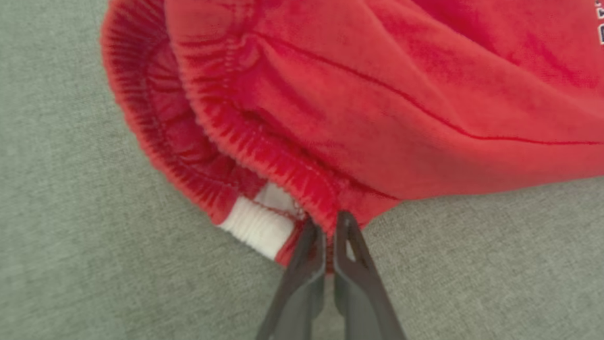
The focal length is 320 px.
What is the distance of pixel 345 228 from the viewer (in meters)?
0.09

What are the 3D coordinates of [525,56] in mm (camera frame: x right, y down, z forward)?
(98, -50, 136)

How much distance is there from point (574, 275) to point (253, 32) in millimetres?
137

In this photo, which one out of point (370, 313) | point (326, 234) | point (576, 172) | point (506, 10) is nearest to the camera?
point (370, 313)

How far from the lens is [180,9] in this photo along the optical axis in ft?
0.24

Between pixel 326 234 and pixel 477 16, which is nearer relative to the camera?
pixel 326 234

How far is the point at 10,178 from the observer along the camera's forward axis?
10.9cm

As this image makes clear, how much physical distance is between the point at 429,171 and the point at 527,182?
43 mm

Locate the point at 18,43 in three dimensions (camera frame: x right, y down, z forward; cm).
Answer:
(-11.7, -5.2, 13.8)

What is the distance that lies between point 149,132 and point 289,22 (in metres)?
0.05

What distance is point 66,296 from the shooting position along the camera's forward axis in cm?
9.4

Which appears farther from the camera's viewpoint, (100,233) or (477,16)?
(477,16)

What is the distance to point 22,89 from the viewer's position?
0.415 ft

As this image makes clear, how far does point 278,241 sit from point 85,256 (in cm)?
5.9

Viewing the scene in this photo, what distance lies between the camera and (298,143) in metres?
0.10

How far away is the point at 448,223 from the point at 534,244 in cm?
3.5

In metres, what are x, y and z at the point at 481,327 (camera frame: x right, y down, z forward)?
(0.059, 0.052, 0.099)

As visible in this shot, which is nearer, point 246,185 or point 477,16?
point 246,185

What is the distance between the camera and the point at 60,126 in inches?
4.70

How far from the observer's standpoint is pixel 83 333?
9.0 centimetres

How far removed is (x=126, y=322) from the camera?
92 millimetres

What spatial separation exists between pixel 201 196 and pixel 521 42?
14.7cm

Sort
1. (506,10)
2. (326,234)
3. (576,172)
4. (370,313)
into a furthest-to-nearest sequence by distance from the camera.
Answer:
(506,10) > (576,172) > (326,234) > (370,313)
